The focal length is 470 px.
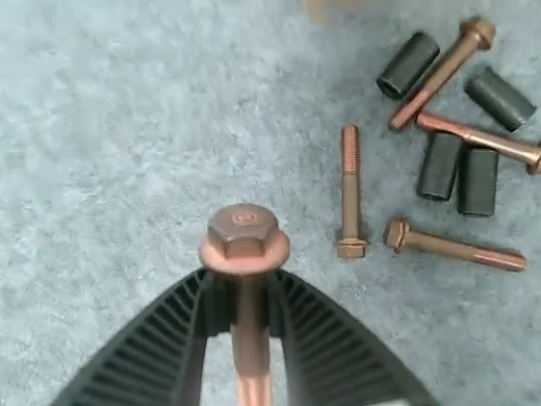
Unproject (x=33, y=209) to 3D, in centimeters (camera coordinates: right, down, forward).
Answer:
(-14.5, 0.4, 29.0)

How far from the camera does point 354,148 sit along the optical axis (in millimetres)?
263

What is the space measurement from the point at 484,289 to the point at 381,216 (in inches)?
2.67

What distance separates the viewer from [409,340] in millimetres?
261

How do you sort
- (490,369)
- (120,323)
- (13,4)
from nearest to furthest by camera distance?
(490,369) < (120,323) < (13,4)

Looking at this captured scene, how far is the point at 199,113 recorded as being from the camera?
0.928ft

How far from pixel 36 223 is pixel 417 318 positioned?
0.761 feet

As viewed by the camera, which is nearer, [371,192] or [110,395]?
[110,395]

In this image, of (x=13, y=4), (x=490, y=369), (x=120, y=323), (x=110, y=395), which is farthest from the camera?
(x=13, y=4)

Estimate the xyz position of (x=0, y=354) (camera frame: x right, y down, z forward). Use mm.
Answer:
(-163, 91, 286)

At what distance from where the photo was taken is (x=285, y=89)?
278 mm

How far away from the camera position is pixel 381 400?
0.276 ft

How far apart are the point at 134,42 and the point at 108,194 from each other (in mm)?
95

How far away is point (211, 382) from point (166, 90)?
0.573 ft

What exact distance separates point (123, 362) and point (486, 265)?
0.222 metres

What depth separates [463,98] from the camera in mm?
266

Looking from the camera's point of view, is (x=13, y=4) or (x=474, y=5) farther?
(x=13, y=4)

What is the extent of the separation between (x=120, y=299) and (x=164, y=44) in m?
0.156

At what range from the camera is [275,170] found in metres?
0.275

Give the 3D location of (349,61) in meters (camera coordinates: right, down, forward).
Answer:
(0.046, -0.083, 0.274)

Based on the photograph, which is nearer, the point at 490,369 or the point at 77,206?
the point at 490,369

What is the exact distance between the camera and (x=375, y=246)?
0.873 feet

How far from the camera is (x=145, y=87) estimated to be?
287 millimetres
